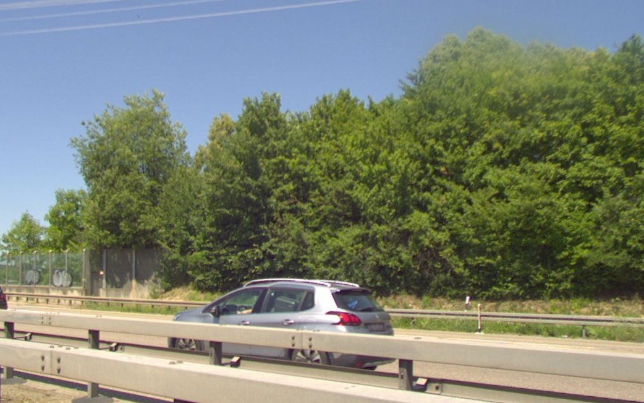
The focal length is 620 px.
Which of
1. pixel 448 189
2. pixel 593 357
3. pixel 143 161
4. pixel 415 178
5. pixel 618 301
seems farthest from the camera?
pixel 143 161

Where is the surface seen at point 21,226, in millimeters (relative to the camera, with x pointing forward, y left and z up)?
(49413, 25512, -1921)

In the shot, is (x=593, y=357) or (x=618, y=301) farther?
(x=618, y=301)

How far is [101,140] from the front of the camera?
39975mm

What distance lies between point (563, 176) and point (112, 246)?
85.3ft

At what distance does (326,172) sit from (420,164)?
5.46 meters

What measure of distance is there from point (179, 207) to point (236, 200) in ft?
23.2

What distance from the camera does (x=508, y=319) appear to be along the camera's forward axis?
25.2 feet

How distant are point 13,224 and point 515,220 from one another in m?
40.4

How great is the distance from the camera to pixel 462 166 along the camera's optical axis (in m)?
31.2

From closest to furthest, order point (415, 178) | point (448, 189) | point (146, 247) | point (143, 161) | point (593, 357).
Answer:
point (593, 357), point (415, 178), point (448, 189), point (146, 247), point (143, 161)

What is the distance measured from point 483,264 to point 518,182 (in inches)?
146

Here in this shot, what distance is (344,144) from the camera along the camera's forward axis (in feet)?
106

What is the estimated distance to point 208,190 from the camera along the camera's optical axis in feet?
125

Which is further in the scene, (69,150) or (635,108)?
(69,150)

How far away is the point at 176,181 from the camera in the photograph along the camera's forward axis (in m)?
38.6

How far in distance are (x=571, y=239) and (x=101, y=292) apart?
91.4 ft

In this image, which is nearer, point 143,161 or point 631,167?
point 631,167

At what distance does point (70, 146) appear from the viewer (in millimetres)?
40216

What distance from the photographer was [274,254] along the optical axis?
33.5 m

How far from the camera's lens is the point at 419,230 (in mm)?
29070

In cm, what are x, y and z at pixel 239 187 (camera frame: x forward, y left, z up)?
(3238, 438, 73)

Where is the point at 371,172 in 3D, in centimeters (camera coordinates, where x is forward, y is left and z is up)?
(3124, -230, 133)
